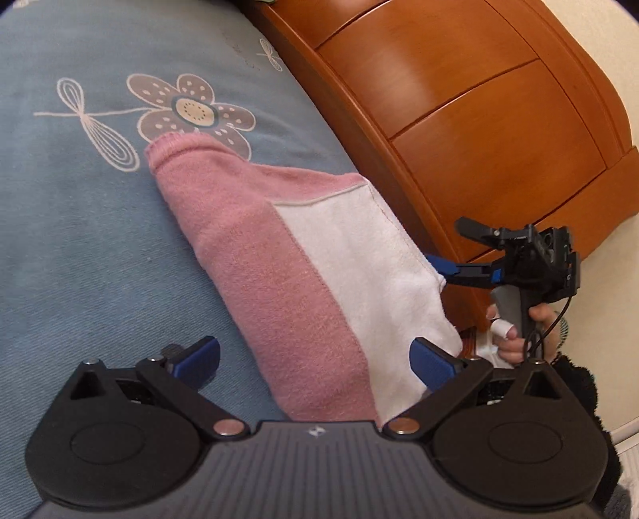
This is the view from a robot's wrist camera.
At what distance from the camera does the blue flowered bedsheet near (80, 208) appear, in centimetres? Seen from the camera, the blue flowered bedsheet near (80, 208) lies at a depth of 13.4 centimetres.
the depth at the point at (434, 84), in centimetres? From where the picture was taken, the point at (434, 84) is about 44.0 centimetres away.
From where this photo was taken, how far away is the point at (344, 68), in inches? The point at (344, 68) appears at a camera distance of 19.4 inches.
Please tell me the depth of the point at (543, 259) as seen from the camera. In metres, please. Relative to the camera, the point at (543, 259) sits at a depth of 0.229 metres.
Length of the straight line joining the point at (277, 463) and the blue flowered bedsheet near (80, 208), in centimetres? The Euclidean distance from the point at (277, 463) to the blue flowered bedsheet near (80, 208) measures 17.7 centimetres.
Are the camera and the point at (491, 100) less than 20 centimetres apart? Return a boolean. False
